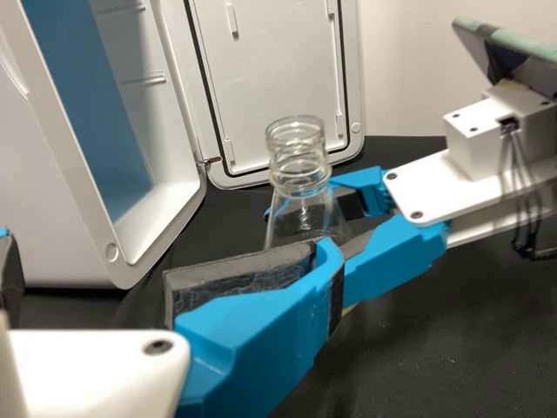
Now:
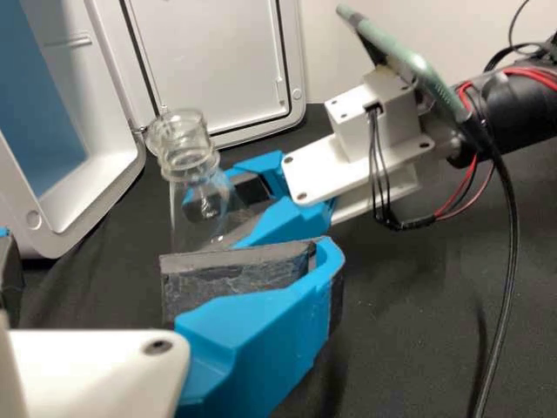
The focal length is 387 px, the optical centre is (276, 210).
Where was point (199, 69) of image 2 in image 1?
[263, 104]
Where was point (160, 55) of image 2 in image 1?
[227, 91]
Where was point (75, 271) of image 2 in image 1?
[146, 302]
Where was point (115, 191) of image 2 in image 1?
[180, 221]
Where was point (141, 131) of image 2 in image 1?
[204, 164]
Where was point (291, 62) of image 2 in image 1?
[351, 96]
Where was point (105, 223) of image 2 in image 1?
[171, 253]
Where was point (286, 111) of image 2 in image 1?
[344, 145]
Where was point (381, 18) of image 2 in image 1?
[445, 53]
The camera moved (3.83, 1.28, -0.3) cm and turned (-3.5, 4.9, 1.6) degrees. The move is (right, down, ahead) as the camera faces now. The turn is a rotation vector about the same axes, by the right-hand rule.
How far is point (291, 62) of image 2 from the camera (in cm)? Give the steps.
Same point in image 1: (351, 96)
Lens distortion: small
Corrected for the turn = (351, 96) rotated by (3.5, -4.9, -1.6) degrees = (315, 70)
Disparity in x = 315 - 291 = 24 px
Pixels from centre = 315 - 276 = 39 px
Depth = (focal length × move right - pixels from centre × move ahead) / disparity = (387 × 3.83 - 39 × (-0.3)) / 24 = (1482.21 - (-11.7)) / 24 = 1493.91 / 24 = 62.2 cm
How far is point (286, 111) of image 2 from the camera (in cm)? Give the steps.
Same point in image 1: (344, 145)
Lens distortion: small
Corrected for the turn = (344, 145) rotated by (3.5, -4.9, -1.6) degrees = (309, 120)
Disparity in x = 309 - 286 = 23 px
Pixels from centre = 309 - 276 = 33 px
Depth = (focal length × move right - pixels from centre × move ahead) / disparity = (387 × 3.83 - 33 × (-0.3)) / 23 = (1482.21 - (-9.9)) / 23 = 1492.11 / 23 = 64.9 cm
